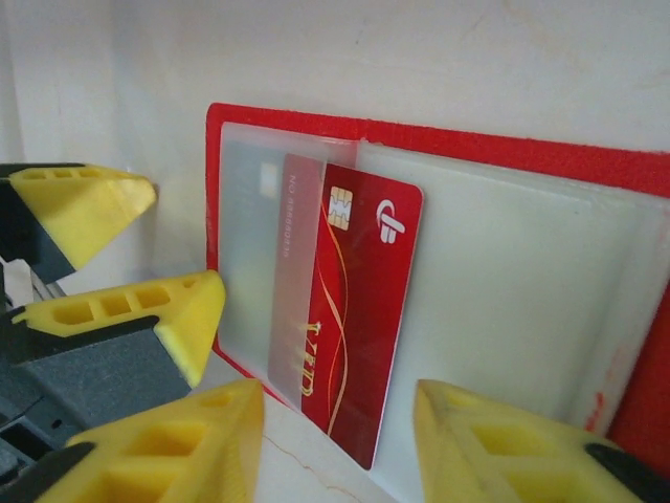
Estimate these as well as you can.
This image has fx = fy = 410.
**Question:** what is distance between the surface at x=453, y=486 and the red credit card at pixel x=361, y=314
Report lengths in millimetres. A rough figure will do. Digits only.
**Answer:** 61

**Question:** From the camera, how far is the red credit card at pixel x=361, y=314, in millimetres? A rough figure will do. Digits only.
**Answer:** 122

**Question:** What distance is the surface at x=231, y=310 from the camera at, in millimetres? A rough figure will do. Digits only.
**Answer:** 180

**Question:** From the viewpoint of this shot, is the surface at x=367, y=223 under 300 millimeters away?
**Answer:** Yep.

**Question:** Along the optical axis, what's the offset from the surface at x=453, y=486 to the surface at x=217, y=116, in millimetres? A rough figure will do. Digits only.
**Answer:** 103

